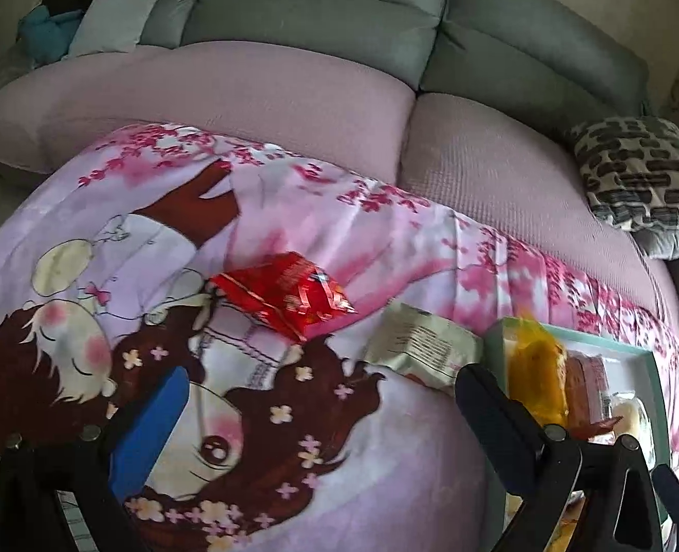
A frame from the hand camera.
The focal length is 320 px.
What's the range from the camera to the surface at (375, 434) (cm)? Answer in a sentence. The surface at (375, 434) sits about 18.4 cm away.
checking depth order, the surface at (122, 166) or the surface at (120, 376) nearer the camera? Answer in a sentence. The surface at (120, 376) is in front.
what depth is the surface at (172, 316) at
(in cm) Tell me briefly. Roughly 19.8 cm from the viewpoint.
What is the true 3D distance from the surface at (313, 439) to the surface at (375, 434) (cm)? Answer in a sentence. It's about 4.0 cm.
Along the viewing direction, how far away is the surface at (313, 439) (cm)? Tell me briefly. Estimated at 17.5 cm.
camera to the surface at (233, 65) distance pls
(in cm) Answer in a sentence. The camera is 53.3 cm from the surface at (233, 65).
